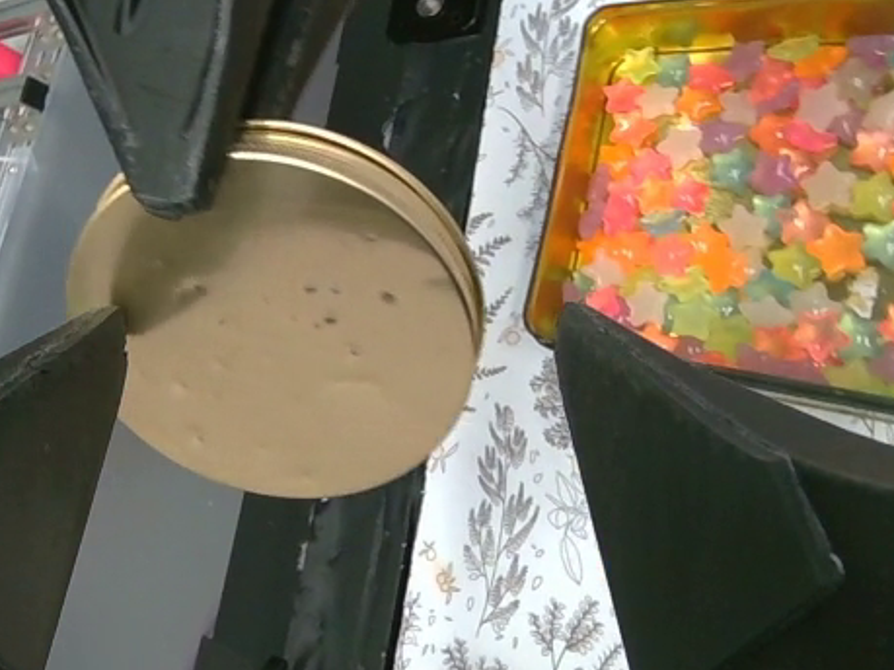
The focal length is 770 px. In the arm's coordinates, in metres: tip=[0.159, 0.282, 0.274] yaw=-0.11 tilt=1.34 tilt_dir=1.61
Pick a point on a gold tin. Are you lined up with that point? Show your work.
Gold tin: pixel (304, 316)
Going straight down, the gripper lands at: (340, 325)
Error right in the image ≈ -0.002 m
Error up in the image ≈ 0.000 m
Image right, in the arm's axes = (cos(yaw), sin(yaw)) = (cos(-0.11), sin(-0.11)) = (0.994, -0.110)
Image up, in the arm's axes = (-sin(yaw), cos(yaw)) = (0.110, 0.994)
Move = error right * image right + error up * image up = -0.002 * (0.994, -0.110) + 0.000 * (0.110, 0.994) = (-0.002, 0.000) m
Target = tip + move = (0.159, 0.282) + (-0.002, 0.000) = (0.157, 0.282) m
Length of the move = sqrt((-0.002)^2 + 0.000^2) = 0.002 m
Lined up (within 0.02 m)? 0.002 < 0.02, so yes
